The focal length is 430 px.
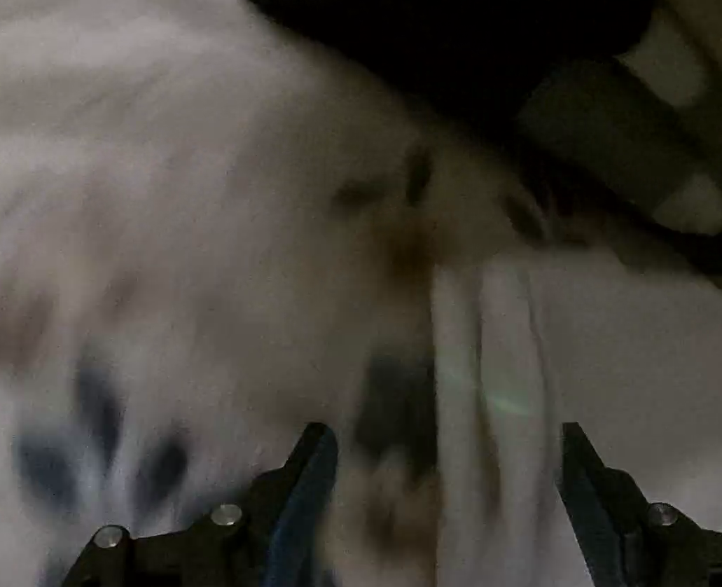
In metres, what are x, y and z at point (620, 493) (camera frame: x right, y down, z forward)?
(0.055, 0.044, 0.074)

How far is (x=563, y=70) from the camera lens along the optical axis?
0.120 metres

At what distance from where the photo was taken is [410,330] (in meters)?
0.144

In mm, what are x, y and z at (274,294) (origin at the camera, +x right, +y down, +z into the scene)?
(-26, 0, 129)

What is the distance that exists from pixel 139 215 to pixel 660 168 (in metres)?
0.193

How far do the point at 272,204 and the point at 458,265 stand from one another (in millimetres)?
71

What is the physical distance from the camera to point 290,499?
0.083 m

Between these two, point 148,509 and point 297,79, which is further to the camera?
point 297,79

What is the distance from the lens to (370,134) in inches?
6.02

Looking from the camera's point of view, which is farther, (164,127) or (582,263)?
(582,263)

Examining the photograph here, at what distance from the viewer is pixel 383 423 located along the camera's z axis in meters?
0.133

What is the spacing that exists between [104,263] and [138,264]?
1.1cm

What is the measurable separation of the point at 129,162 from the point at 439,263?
0.113m

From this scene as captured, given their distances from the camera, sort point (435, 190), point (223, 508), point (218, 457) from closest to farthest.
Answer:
point (223, 508)
point (218, 457)
point (435, 190)

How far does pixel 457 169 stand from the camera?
0.545ft

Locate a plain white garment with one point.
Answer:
(614, 346)

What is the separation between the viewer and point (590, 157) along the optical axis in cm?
15.3

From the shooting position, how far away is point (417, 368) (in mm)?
142
